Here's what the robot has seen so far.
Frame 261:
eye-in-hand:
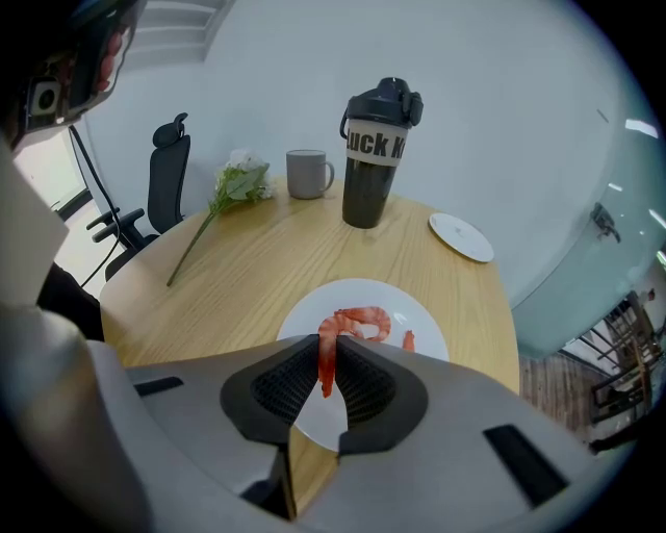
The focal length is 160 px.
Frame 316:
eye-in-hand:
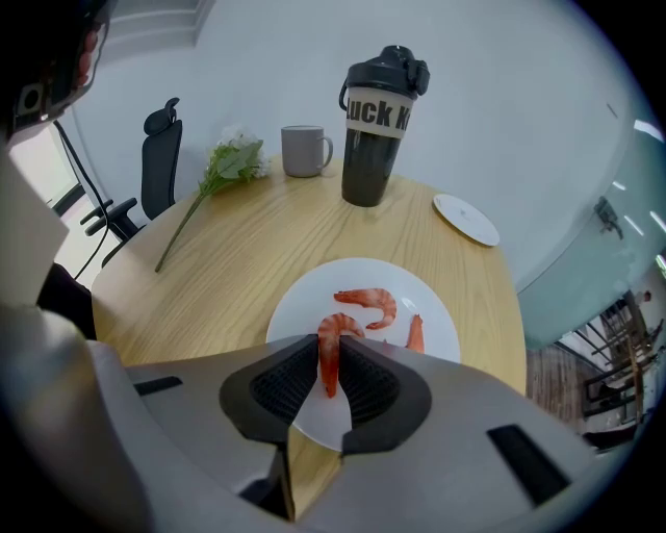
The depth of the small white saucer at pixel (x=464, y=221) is 246 millimetres.
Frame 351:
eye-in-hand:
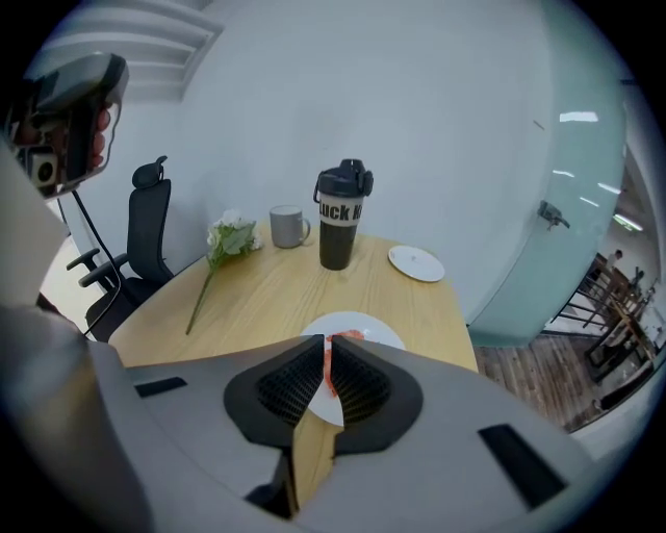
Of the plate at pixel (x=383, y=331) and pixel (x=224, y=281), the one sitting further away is pixel (x=224, y=281).
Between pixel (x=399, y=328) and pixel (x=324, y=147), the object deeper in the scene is pixel (x=324, y=147).
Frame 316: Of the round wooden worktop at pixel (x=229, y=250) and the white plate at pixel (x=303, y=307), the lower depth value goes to the white plate.
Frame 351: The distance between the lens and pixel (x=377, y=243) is 470 millimetres.
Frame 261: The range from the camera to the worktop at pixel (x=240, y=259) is 197 millimetres.
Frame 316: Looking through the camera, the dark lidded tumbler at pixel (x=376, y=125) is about 141 millimetres away.
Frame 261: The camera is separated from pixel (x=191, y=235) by 229 millimetres.
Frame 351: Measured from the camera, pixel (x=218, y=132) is 713 millimetres away.
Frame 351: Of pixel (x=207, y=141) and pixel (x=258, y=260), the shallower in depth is pixel (x=258, y=260).
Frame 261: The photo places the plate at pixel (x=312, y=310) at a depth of 145 millimetres.
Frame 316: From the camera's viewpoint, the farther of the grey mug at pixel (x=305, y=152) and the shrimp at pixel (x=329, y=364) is the grey mug.
